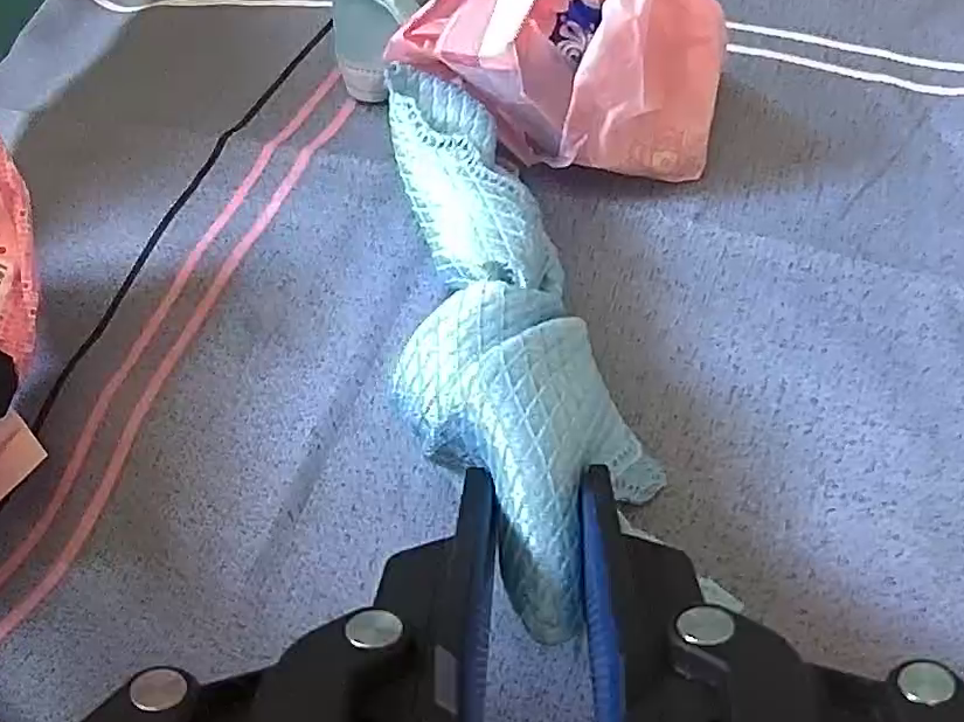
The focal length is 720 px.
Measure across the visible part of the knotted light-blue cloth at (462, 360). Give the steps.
Real size ≈ 3.6 cm
Endpoints: (392, 394), (566, 312)
Size in pixels = √((566 - 392)² + (394 - 312)²) = 192 px
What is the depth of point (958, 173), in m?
0.181
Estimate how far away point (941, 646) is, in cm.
11.7
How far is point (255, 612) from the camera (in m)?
0.135
